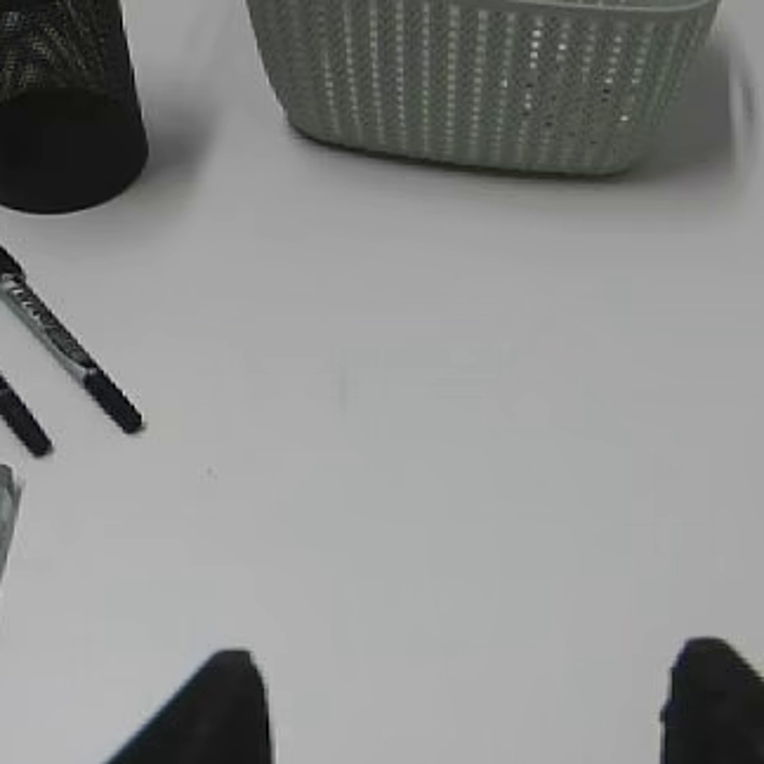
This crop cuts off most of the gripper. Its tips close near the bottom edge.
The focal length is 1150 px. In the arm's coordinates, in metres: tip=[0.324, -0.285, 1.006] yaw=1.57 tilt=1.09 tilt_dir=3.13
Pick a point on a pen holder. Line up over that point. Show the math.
Pen holder: at (27, 78)
Where the gripper would land: below the image
Error right in the image ≈ -0.158 m
Error up in the image ≈ 0.340 m
Image right, in the arm's axes = (cos(yaw), sin(yaw)) = (cos(1.57), sin(1.57)) = (0.001, 1.000)
Image up, in the arm's axes = (-sin(yaw), cos(yaw)) = (-1.000, 0.001)
Move = error right × image right + error up × image up = -0.158 × (0.001, 1.000) + 0.340 × (-1.000, 0.001) = (-0.340, -0.158) m
Target = tip + move = (0.324, -0.285) + (-0.340, -0.158) = (-0.016, -0.443) m
Distance to move = √((-0.340)² + (-0.158)²) = 0.375 m
Already lined up (within 0.02 m)? 0.375 ≥ 0.02, so no
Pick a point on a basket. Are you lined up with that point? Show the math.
Basket: at (482, 71)
Where the gripper would land: below the image
Error right in the image ≈ 0.013 m
Error up in the image ≈ 0.364 m
Image right, in the arm's axes = (cos(yaw), sin(yaw)) = (cos(1.57), sin(1.57)) = (0.001, 1.000)
Image up, in the arm's axes = (-sin(yaw), cos(yaw)) = (-1.000, 0.001)
Move = error right × image right + error up × image up = 0.013 × (0.001, 1.000) + 0.364 × (-1.000, 0.001) = (-0.364, 0.013) m
Target = tip + move = (0.324, -0.285) + (-0.364, 0.013) = (-0.040, -0.272) m
Distance to move = √((-0.364)² + 0.013²) = 0.364 m
Lined up (within 0.02 m)? 0.364 ≥ 0.02, so no
